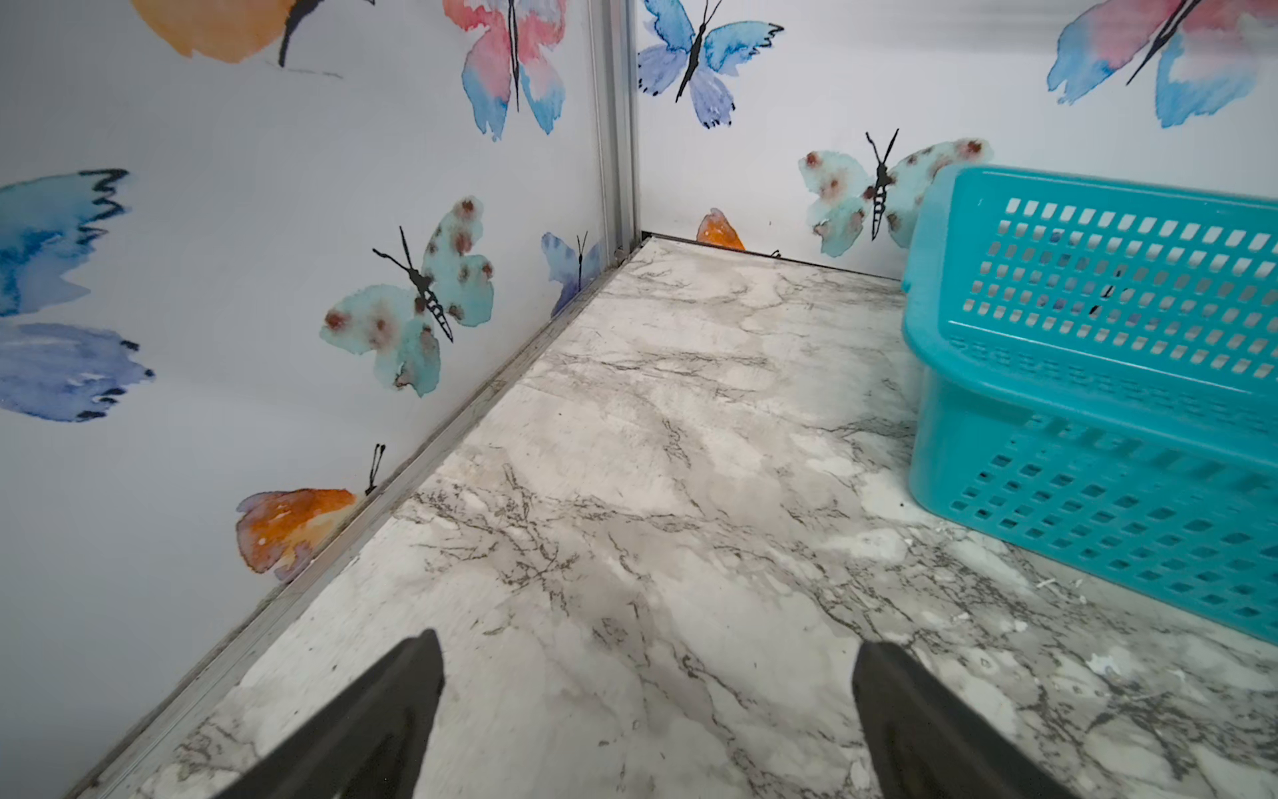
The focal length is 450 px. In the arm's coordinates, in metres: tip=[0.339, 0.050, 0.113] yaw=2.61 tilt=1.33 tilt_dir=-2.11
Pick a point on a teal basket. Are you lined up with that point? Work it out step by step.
Teal basket: at (1107, 415)
Spot straight below the gripper: (643, 789)
Error right in the image ≈ 0.148 m
Error up in the image ≈ 0.067 m
Image right, in the arm's axes = (cos(yaw), sin(yaw)) = (cos(2.61), sin(2.61)) = (-0.862, 0.507)
Image up, in the arm's axes = (-sin(yaw), cos(yaw)) = (-0.507, -0.862)
Move = error right × image right + error up × image up = 0.148 × (-0.862, 0.507) + 0.067 × (-0.507, -0.862) = (-0.162, 0.017) m
Target = tip + move = (0.339, 0.050) + (-0.162, 0.017) = (0.177, 0.067) m
Distance to move = √((-0.162)² + 0.017²) = 0.163 m
Lined up (within 0.02 m)? 0.163 ≥ 0.02, so no
